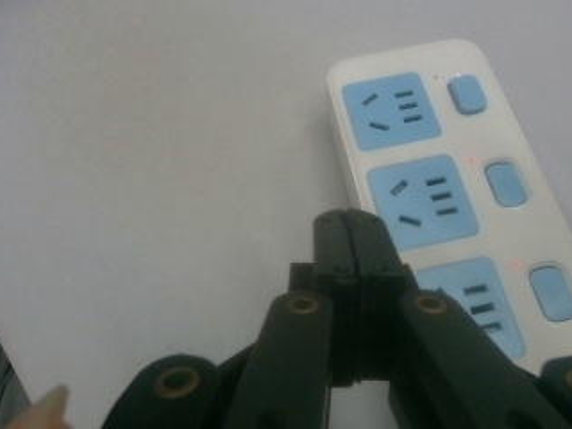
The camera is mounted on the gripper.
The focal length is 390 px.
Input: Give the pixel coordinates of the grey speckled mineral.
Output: I can't find the grey speckled mineral in this picture.
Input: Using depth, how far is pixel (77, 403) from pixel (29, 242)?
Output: 7.6 cm
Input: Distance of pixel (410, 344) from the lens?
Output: 6.6 cm
